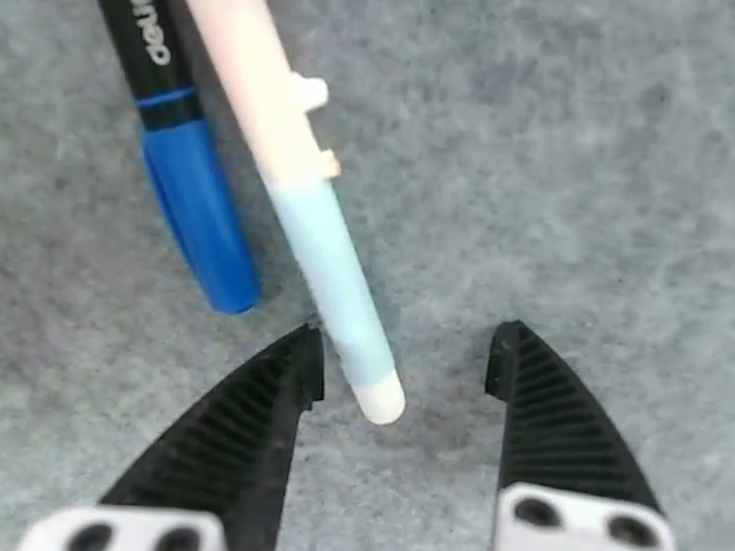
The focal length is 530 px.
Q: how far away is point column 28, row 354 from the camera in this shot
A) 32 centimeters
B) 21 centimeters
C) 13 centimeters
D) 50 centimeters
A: C)
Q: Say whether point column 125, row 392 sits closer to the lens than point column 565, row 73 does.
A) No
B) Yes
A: A)
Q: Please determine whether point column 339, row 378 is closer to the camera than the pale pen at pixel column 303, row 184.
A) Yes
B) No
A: B)
